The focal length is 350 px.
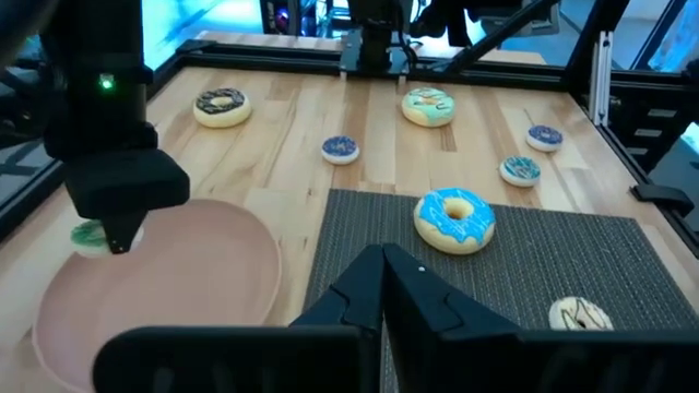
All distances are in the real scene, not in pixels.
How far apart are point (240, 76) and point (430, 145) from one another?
14.73 inches

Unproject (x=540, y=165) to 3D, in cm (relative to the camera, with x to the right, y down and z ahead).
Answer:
(25.5, -4.8, 47.7)

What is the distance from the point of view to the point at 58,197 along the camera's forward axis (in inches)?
15.85

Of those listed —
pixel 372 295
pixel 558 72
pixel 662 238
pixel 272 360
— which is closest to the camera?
pixel 272 360

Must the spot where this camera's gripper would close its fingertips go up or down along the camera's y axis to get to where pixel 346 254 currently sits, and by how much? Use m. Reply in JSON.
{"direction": "down", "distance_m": 0.036}

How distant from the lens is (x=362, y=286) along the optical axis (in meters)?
0.076

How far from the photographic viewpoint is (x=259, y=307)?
0.975 feet

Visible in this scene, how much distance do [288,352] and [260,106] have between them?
0.578 m

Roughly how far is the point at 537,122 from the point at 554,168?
0.396 ft

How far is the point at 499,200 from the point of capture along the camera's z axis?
425mm

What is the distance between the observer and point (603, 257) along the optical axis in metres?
0.366

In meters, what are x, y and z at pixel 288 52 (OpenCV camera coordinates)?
(-0.124, -0.291, 0.696)

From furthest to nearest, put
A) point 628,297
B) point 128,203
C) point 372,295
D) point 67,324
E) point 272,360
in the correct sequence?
point 628,297, point 67,324, point 128,203, point 372,295, point 272,360

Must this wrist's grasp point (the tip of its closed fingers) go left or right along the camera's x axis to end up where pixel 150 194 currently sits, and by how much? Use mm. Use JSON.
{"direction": "left", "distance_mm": 131}

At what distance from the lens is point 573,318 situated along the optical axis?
29.6cm

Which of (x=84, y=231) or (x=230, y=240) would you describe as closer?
(x=84, y=231)

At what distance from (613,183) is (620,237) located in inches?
4.05

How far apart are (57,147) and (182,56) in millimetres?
523

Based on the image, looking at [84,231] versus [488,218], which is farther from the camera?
[488,218]

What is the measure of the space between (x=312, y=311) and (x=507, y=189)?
42.6cm

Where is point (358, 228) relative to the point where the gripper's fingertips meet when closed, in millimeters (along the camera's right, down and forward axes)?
(-3, 11, 274)

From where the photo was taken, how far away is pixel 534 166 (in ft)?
1.480

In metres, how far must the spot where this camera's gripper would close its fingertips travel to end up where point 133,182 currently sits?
0.167

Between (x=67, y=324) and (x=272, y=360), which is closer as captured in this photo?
(x=272, y=360)

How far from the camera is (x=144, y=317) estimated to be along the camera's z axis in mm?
296

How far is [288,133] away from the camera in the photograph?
1.687 ft

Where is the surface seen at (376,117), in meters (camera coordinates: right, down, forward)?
(0.038, -0.131, 0.556)
